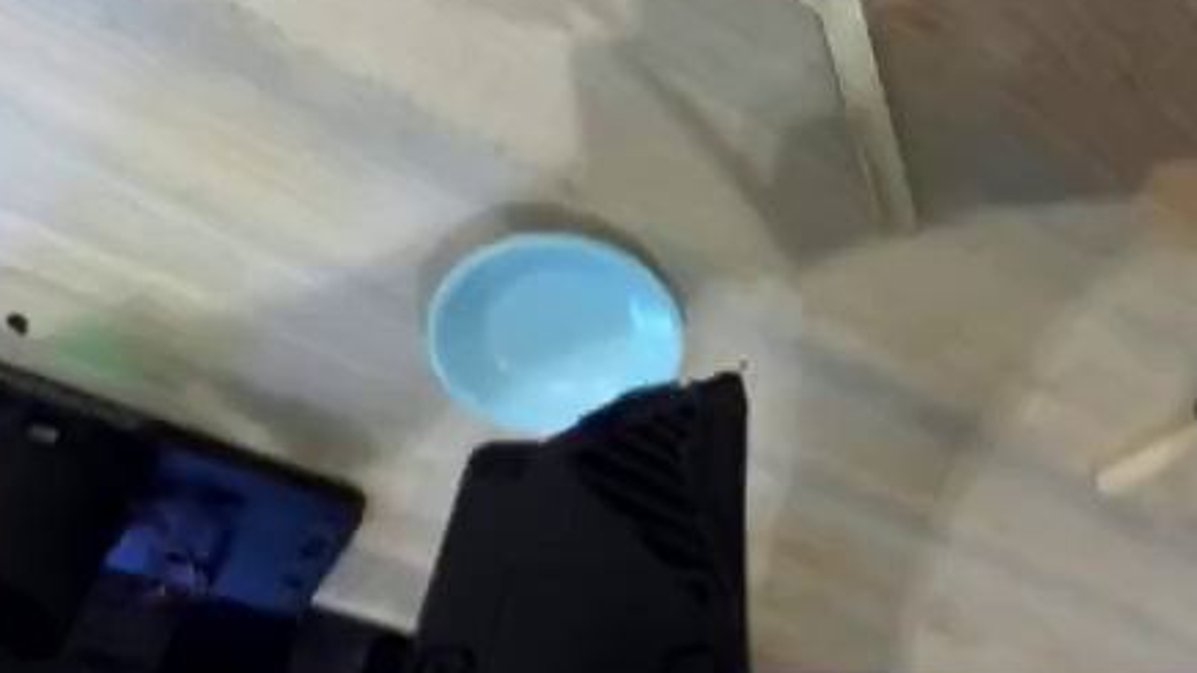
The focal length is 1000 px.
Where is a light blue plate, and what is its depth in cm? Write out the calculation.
Position in the image: (553, 311)
Endpoints: (440, 375), (658, 277)
Apparent size = √((658 - 440)² + (375 - 277)²) = 239 px
Actual size ≈ 7.8 cm
Distance = focal length · actual size / apparent size = 1000 · 7.8 / 239 = 32.6 cm
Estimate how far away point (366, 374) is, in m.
0.328
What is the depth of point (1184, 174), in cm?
30.6
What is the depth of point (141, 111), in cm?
26.6
